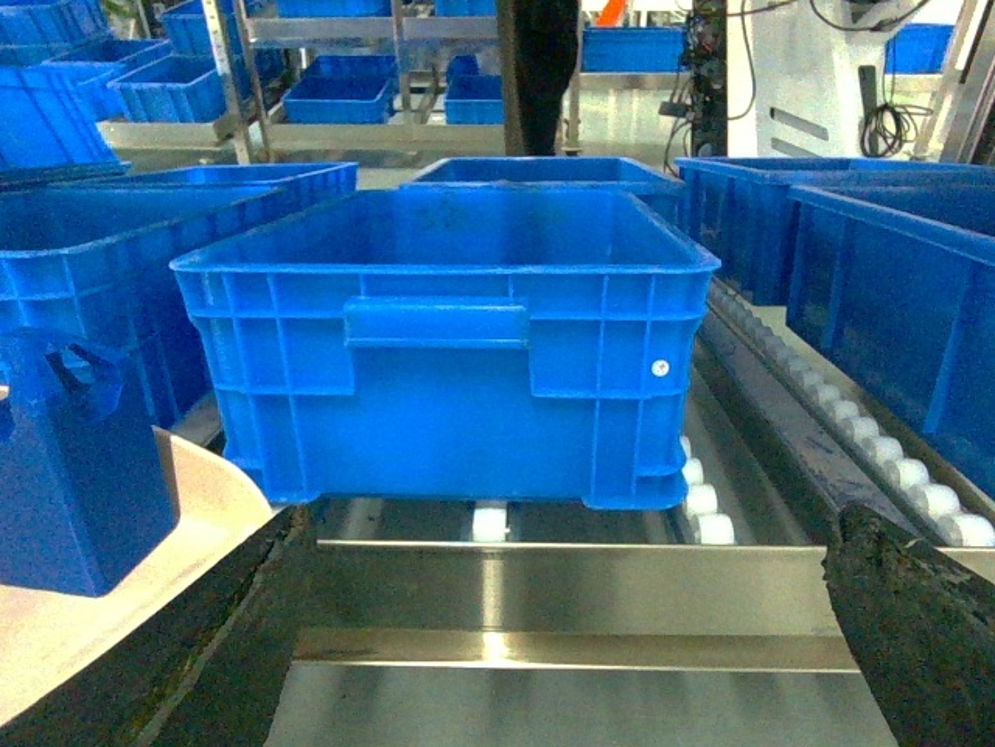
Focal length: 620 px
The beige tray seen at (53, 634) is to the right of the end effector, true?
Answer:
No
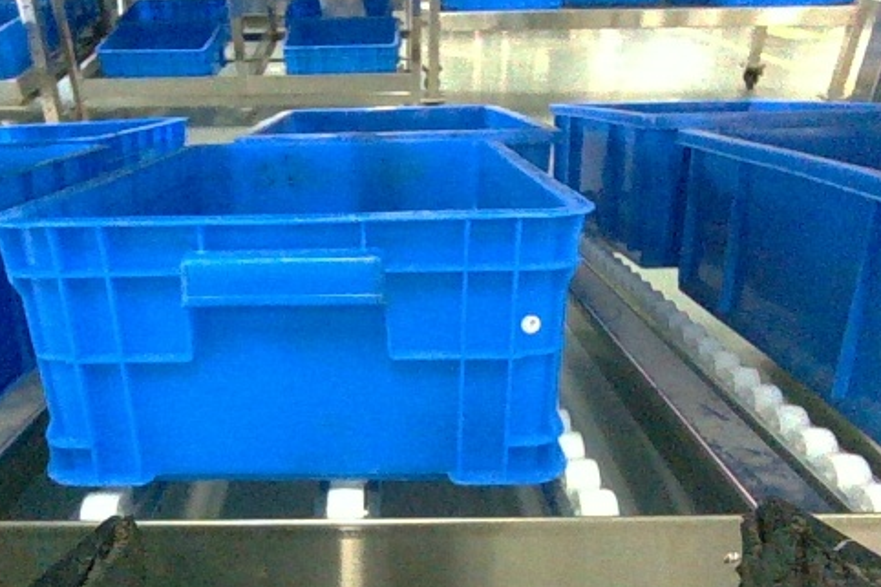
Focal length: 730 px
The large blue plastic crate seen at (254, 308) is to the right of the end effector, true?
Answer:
No
